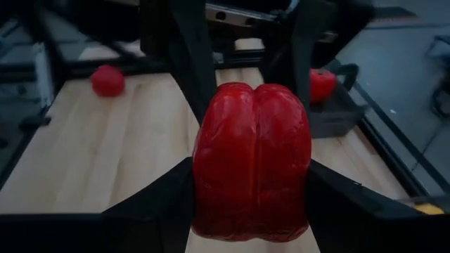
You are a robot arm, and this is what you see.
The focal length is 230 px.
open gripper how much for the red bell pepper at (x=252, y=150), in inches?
1.9 inches
